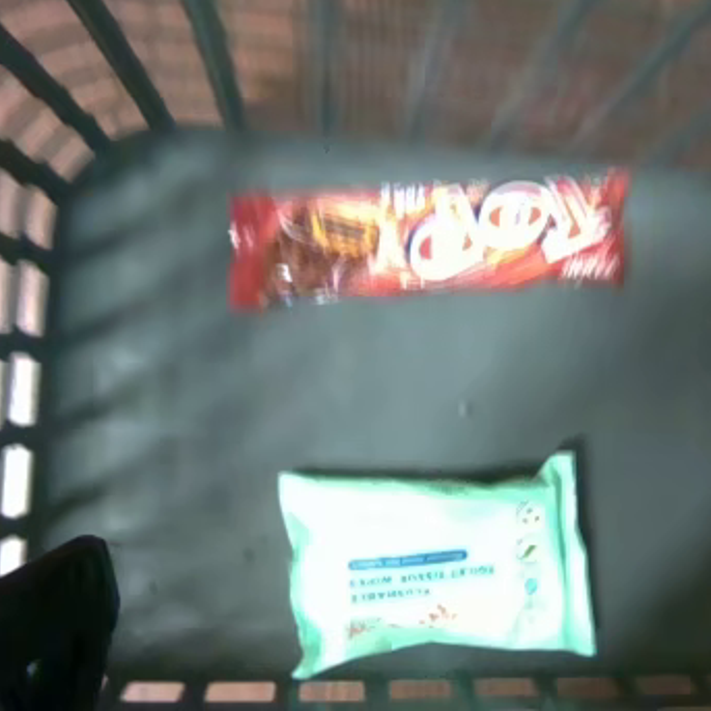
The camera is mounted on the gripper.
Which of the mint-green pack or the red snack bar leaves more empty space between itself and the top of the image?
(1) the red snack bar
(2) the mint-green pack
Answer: 2
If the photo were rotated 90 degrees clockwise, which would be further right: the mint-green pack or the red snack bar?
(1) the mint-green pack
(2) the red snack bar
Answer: 2
